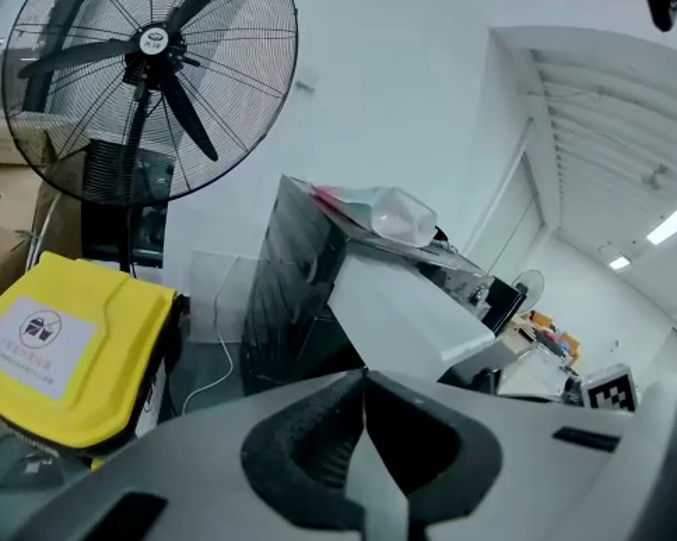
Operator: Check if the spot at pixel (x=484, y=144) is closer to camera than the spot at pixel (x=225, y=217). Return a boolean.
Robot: false
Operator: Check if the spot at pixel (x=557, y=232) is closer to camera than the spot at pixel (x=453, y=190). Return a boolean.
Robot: false
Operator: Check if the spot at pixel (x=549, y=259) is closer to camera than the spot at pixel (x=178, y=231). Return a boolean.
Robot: false
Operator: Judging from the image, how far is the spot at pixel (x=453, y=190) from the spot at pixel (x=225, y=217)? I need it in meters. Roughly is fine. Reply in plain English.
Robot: Roughly 1.5 m in a straight line.
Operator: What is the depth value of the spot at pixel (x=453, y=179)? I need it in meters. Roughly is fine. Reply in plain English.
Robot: 1.3 m.
